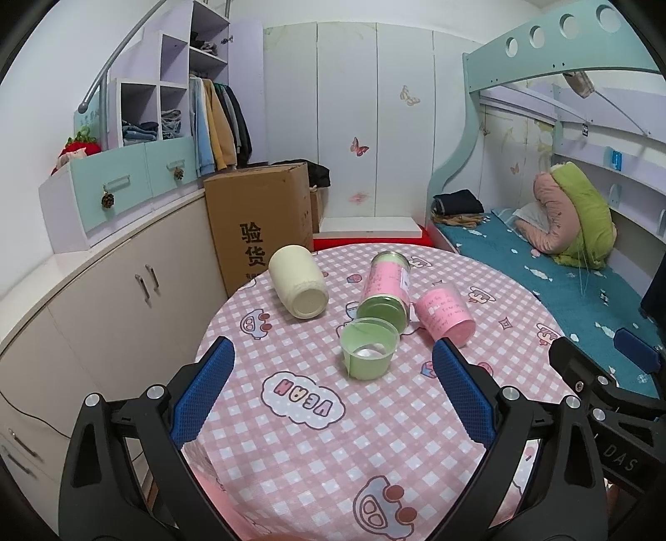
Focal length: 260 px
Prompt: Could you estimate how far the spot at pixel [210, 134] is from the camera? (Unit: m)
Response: It's roughly 1.06m from the lens.

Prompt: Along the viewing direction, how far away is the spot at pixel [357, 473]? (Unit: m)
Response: About 0.17m from the camera.

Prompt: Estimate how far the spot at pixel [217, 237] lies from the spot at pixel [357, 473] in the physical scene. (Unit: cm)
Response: 119cm

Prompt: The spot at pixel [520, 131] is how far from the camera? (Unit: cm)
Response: 134cm, roughly.

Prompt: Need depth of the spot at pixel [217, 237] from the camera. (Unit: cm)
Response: 115cm from the camera.

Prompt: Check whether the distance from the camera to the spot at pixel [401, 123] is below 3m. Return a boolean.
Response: true

